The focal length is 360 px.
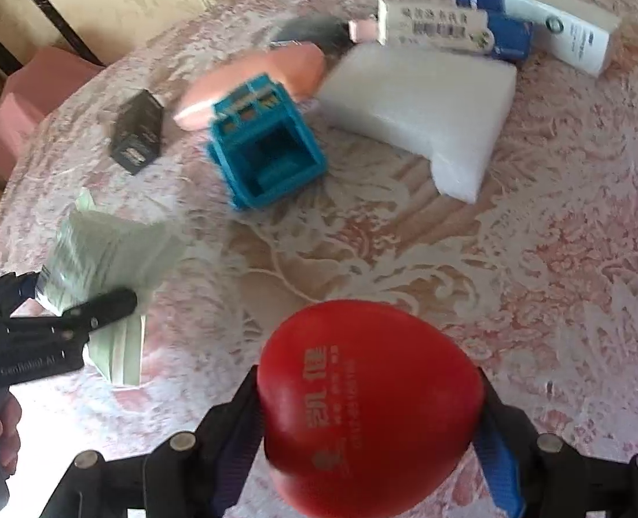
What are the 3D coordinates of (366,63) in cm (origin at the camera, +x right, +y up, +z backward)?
(3.2, 15.5, -24.9)

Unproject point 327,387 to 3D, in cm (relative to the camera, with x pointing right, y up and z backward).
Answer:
(0.2, -3.3, -8.8)

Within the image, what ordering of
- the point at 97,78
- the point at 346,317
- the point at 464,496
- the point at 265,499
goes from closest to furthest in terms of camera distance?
1. the point at 346,317
2. the point at 464,496
3. the point at 265,499
4. the point at 97,78

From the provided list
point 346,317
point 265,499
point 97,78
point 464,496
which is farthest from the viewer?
point 97,78

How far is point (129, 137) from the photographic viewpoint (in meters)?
0.318

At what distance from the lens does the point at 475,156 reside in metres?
0.194

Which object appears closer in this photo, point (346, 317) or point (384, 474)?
point (384, 474)

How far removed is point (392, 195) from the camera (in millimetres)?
224

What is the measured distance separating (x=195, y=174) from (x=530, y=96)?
29.2 cm

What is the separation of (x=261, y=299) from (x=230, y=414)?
0.476 ft

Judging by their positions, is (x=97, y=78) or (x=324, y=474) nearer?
(x=324, y=474)

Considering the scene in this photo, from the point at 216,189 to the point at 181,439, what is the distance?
24.1 centimetres

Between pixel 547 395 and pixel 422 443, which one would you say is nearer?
pixel 422 443

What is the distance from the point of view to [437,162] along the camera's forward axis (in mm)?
205

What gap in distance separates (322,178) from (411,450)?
202mm

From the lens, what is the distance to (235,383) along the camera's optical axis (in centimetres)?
21.5

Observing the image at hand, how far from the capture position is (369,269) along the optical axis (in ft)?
0.687

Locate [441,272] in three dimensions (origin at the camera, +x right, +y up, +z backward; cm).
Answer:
(6.8, -0.7, -19.1)

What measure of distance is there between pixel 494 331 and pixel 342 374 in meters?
0.115

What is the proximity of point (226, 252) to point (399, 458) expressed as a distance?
209 millimetres

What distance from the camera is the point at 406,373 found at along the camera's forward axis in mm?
88

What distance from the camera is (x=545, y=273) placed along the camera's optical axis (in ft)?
0.548

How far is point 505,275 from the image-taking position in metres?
0.176
